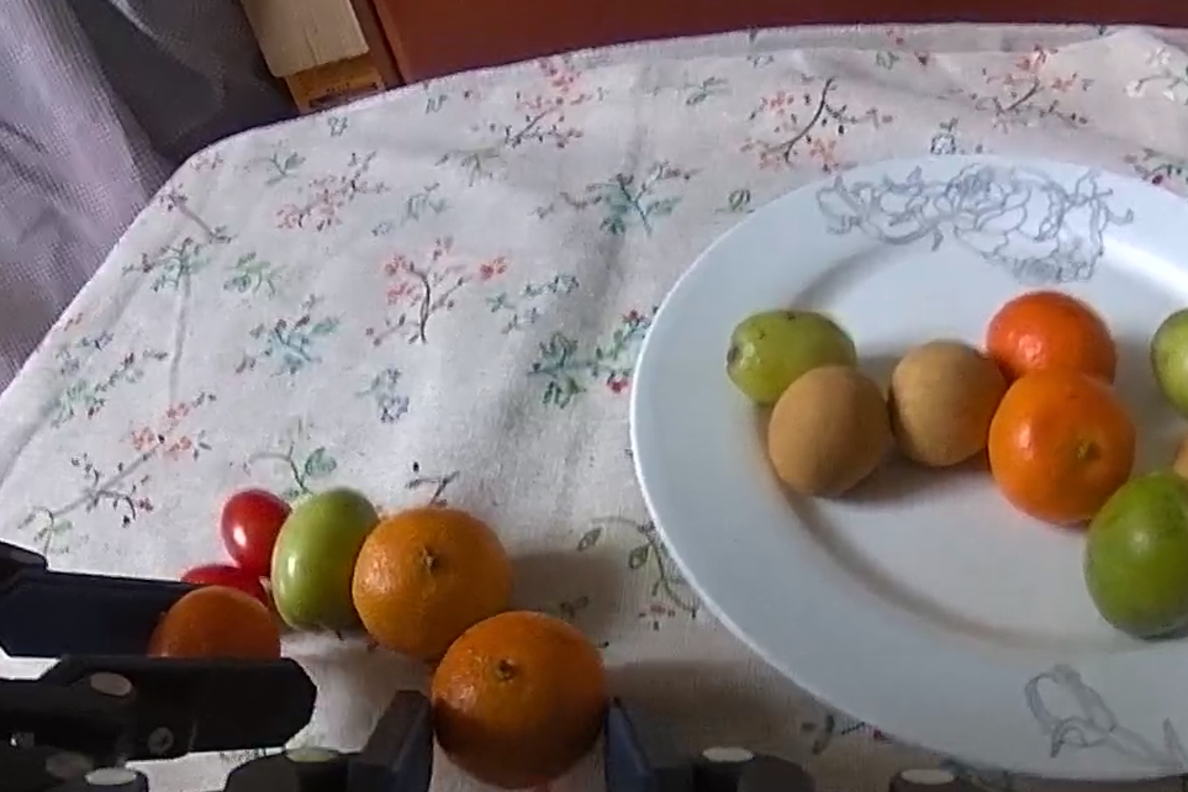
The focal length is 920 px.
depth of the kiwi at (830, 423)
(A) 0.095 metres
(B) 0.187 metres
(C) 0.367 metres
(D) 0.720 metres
(B) 0.187 metres
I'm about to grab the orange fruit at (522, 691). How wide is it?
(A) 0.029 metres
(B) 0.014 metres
(A) 0.029 metres
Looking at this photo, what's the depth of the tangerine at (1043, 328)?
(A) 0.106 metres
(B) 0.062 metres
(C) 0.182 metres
(C) 0.182 metres
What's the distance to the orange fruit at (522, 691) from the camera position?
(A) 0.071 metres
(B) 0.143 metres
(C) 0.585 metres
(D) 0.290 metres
(B) 0.143 metres
